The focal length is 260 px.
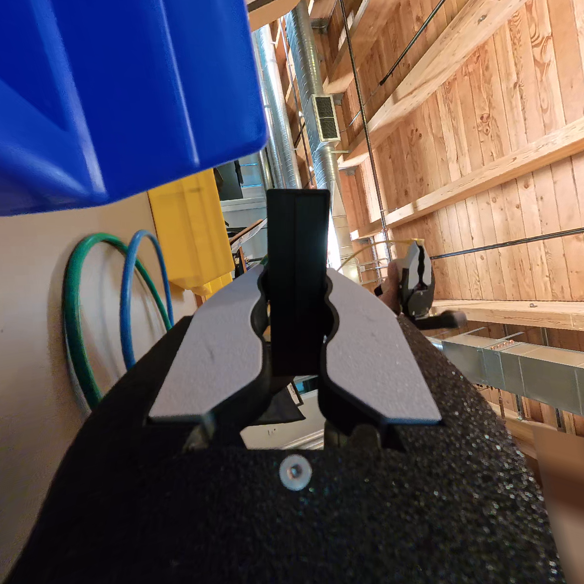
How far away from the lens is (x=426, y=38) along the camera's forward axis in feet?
9.363

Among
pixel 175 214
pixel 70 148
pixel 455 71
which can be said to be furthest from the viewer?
pixel 455 71

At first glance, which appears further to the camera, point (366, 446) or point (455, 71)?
point (455, 71)

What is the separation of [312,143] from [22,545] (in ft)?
15.360

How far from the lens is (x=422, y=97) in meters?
2.960

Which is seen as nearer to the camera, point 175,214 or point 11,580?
point 11,580

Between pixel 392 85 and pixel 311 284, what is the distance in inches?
177.78

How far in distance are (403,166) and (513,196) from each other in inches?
61.05

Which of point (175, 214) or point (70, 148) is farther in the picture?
point (175, 214)

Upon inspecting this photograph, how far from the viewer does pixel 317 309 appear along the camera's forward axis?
0.378 ft

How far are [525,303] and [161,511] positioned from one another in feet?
10.252

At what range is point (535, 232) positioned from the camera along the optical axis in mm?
2286

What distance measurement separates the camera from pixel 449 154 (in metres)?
2.874

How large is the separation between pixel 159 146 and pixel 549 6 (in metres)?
3.335

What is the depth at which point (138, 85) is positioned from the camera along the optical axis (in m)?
0.069

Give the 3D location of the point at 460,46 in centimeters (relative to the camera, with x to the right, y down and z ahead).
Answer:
(150.4, -219.0, 231.2)

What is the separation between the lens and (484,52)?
92.14 inches

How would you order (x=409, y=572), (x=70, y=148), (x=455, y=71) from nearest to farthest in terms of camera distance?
(x=409, y=572) → (x=70, y=148) → (x=455, y=71)

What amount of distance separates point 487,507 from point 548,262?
311.1cm

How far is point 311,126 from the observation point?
4.034 m

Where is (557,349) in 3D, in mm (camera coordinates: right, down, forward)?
(1846, 399, 1795)

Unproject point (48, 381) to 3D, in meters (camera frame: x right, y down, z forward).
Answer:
(-0.103, 0.038, 0.115)

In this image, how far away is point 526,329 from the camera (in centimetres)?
248.6
